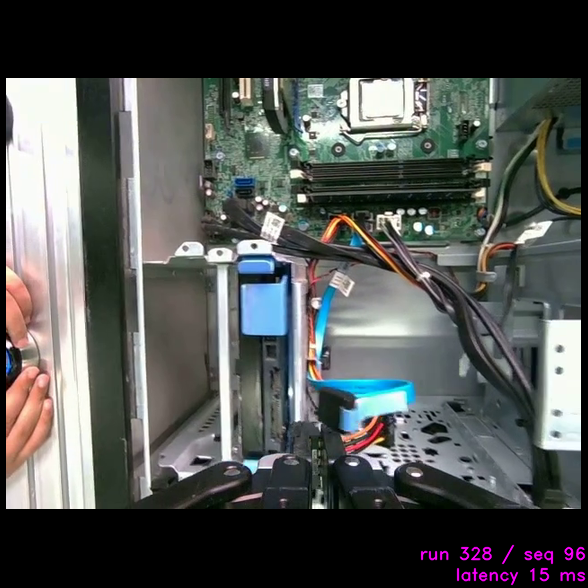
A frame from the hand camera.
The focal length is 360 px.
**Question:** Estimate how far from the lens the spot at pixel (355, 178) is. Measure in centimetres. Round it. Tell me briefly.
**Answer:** About 30 centimeters.

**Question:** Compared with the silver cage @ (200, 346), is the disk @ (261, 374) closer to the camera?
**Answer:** yes

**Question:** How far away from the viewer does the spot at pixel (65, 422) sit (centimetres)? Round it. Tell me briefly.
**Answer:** Estimated at 38 centimeters.

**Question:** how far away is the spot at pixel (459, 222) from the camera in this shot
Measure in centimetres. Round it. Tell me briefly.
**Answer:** About 30 centimeters from the camera.

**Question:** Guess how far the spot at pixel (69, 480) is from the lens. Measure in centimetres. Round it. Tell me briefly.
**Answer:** The depth is 38 centimeters.

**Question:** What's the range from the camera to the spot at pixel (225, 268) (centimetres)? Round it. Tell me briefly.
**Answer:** Maybe 18 centimeters.

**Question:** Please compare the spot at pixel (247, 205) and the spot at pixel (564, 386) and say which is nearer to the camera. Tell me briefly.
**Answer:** The spot at pixel (564, 386), I think.

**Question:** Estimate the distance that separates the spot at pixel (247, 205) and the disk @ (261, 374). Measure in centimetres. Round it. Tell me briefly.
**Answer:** ~16 centimeters

